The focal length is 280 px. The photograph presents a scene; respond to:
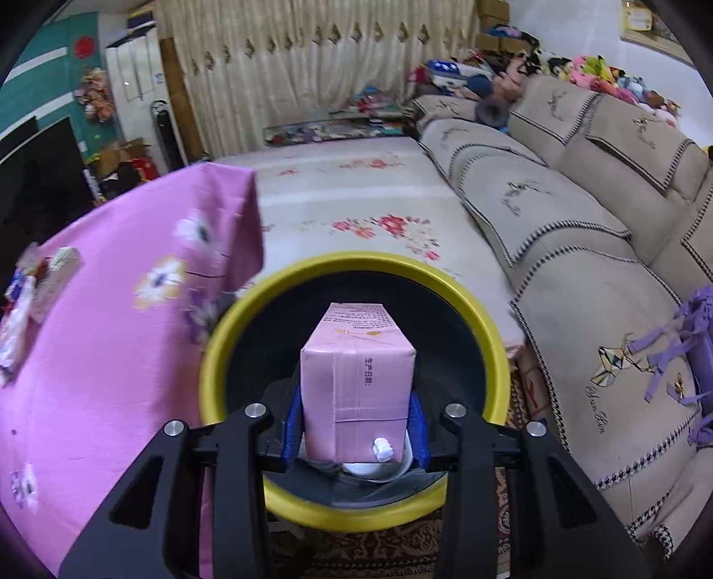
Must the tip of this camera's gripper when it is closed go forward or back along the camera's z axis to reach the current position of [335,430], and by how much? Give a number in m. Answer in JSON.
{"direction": "back", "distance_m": 0.043}

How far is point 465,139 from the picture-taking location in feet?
3.79

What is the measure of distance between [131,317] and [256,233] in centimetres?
32.1

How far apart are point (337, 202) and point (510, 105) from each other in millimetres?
1448

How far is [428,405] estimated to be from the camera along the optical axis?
8.2cm

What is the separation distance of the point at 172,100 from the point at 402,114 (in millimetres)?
2109

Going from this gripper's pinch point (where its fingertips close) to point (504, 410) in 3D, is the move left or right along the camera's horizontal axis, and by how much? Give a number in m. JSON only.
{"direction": "right", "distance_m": 0.098}

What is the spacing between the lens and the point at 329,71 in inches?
75.16

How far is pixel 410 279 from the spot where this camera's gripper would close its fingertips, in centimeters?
14.0

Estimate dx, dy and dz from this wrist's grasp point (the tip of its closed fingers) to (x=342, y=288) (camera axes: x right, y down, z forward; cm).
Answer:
(-1.3, -3.9, 14.0)

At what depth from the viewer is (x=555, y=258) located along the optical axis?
1.875ft

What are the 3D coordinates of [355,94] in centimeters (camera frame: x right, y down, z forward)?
(0.9, -184.0, 208.3)

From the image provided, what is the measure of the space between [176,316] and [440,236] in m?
1.01

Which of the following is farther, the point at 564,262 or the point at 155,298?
the point at 564,262

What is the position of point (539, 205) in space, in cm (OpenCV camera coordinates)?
(57.5, -26.6, 67.6)

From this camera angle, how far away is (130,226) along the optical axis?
261mm

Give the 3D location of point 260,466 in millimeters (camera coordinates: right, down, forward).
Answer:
(-27, 50, 63)

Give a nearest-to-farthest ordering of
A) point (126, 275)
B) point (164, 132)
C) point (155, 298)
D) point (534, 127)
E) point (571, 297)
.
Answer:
point (155, 298)
point (126, 275)
point (571, 297)
point (534, 127)
point (164, 132)

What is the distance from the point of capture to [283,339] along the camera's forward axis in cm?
27.0

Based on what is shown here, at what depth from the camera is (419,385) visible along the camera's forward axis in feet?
0.30

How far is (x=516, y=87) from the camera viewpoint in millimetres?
1242

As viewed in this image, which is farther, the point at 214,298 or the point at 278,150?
the point at 278,150

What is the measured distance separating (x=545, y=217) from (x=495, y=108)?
1.29 m

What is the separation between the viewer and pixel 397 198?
1.26m

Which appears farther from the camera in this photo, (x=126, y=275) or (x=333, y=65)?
(x=333, y=65)

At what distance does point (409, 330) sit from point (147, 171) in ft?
8.19

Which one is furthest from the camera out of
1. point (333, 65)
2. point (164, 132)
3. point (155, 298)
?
point (333, 65)
